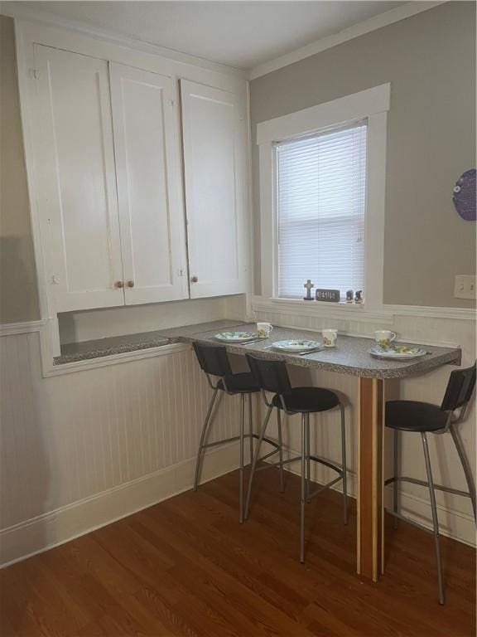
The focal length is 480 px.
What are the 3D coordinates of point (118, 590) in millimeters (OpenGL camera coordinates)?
(-519, -1177, -2094)

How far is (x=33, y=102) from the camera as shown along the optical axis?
7.41ft

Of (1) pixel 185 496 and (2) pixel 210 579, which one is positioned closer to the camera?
(2) pixel 210 579

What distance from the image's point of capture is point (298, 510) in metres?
2.68

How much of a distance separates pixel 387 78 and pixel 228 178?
3.59 ft

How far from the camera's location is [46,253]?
92.7 inches

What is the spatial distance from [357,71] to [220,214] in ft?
3.63

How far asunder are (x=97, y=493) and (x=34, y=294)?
3.65 ft

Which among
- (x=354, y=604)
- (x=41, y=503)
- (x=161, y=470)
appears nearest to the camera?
(x=354, y=604)

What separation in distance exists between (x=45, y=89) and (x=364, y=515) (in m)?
2.45

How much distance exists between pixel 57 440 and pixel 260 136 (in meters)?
2.16

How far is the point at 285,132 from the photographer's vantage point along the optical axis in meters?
2.91

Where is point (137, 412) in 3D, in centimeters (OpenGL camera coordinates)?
(-57, -53, -271)

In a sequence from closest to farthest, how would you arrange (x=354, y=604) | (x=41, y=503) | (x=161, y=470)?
(x=354, y=604), (x=41, y=503), (x=161, y=470)

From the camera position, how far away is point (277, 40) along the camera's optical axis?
2627 mm

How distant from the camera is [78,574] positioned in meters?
2.20

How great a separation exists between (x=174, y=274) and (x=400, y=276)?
1280mm

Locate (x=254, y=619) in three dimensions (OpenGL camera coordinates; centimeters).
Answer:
(6, -119, -191)

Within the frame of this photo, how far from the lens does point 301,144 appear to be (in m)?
2.88

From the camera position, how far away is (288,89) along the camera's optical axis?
288 centimetres

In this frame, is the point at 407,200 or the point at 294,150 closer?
the point at 407,200

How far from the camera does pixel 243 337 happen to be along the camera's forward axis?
2.76 metres

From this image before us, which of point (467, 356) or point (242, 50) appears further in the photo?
point (242, 50)
